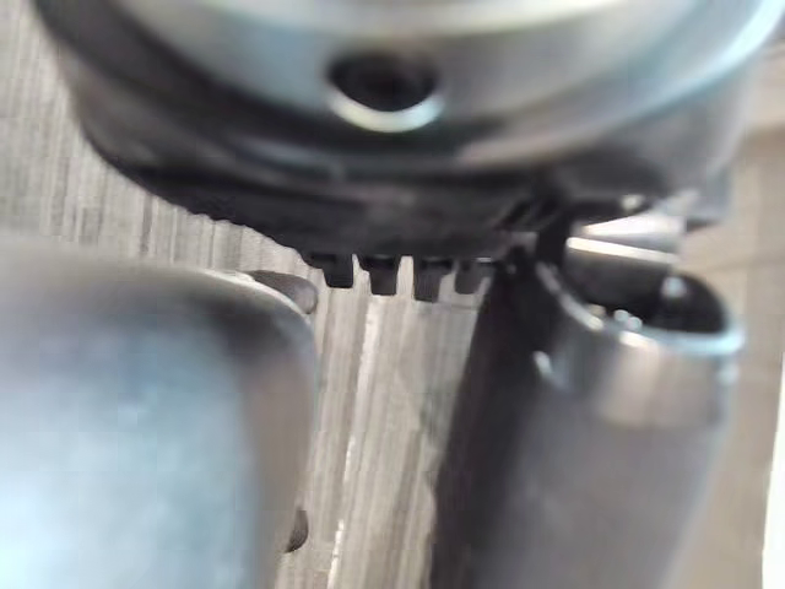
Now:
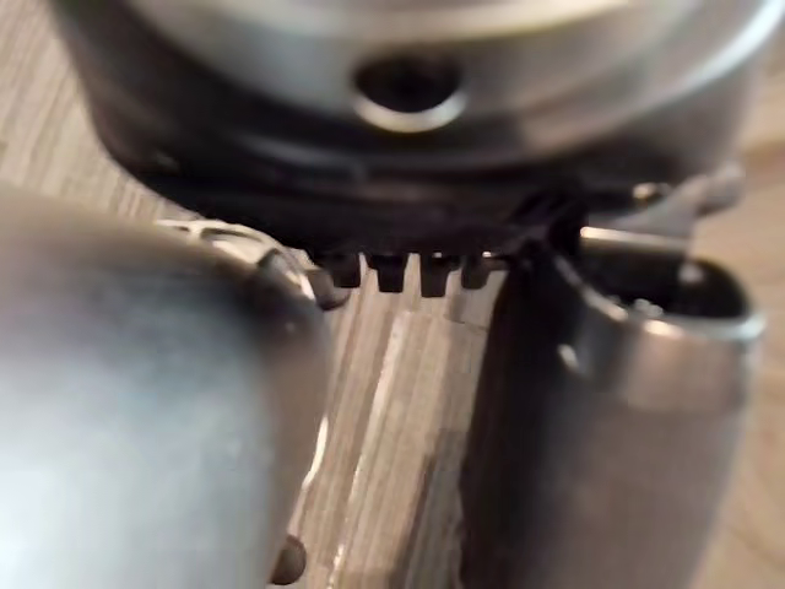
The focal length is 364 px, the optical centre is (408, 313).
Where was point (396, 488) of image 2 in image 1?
[388, 465]
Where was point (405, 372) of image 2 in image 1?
[385, 357]
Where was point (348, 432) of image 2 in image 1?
[336, 419]
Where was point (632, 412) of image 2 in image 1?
moved
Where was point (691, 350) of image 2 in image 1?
moved
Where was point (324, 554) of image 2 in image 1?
[326, 531]
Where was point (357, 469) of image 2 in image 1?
[348, 452]
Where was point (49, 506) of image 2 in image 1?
out of view
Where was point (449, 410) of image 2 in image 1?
[431, 388]
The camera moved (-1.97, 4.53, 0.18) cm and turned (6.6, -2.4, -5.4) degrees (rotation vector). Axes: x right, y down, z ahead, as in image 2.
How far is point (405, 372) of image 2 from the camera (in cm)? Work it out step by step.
In image 1: (385, 357)
Lens distortion: small
Corrected for the turn = (385, 357) rotated by (-6.6, 2.4, 5.4) degrees = (394, 398)
Shift in y = 398 − 372 = 26 px
Pixels from centre = 398 − 313 = 85 px
Depth = (focal length × move down − pixels from centre × move ahead) ÷ shift = (364 × 4.53 − 85 × 0.18) ÷ 26 = (1648.92 − 15.3) ÷ 26 = 1633.62 ÷ 26 = 62.8 cm
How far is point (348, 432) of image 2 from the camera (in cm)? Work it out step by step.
In image 1: (336, 419)
Lens distortion: small
Corrected for the turn = (336, 419) rotated by (-6.6, 2.4, 5.4) degrees = (337, 458)
Shift in y = 458 − 432 = 26 px
Pixels from centre = 458 − 313 = 145 px
Depth = (focal length × move down − pixels from centre × move ahead) ÷ shift = (364 × 4.53 − 145 × 0.18) ÷ 26 = (1648.92 − 26.1) ÷ 26 = 1622.82 ÷ 26 = 62.4 cm
